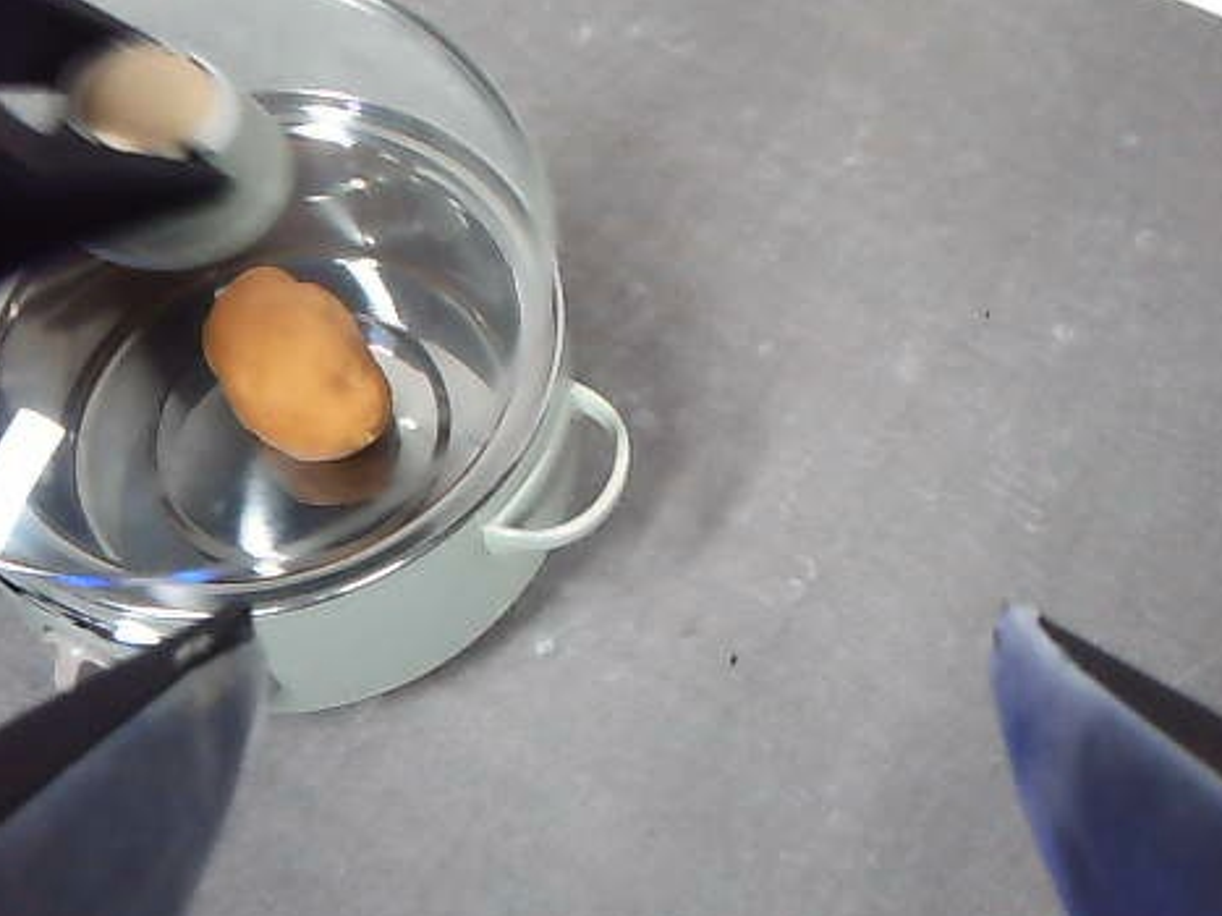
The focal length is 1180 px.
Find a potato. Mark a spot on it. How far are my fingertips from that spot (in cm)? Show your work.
Where the fingertips would meet: pixel (632, 632), depth ≈ 13.4 cm
Potato: pixel (296, 359), depth ≈ 48.0 cm
Forward = object depth - fingertip depth = 48.0 - 13.4 = 34.6 cm
Right of the fingertips ≈ -13.7 cm
Down from the fingertips ≈ -4.4 cm
Distance = √(forward² + right² + down²) = √(34.6² + (-13.7)² + (-4.4)²) = 37.5 cm
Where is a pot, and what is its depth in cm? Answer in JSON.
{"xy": [419, 647], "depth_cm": 46.7}
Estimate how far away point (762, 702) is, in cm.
52.5
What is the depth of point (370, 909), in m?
0.478
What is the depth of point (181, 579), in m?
0.408
